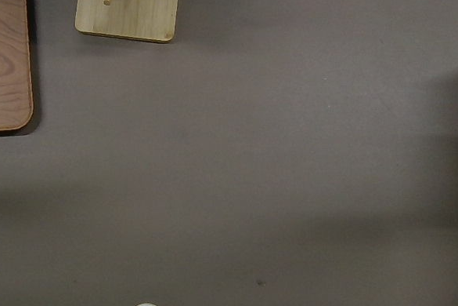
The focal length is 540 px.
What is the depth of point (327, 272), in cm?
84.1
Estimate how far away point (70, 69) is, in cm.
87.0
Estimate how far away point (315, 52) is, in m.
0.874
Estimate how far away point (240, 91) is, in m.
0.865
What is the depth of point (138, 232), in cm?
84.1
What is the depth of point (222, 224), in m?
0.845
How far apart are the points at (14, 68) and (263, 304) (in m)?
0.540
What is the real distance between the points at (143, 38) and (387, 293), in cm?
55.8
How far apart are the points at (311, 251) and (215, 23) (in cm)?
39.6
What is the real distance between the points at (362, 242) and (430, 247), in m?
0.107
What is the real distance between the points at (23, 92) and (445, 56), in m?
0.684
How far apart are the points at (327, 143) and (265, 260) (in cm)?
21.0
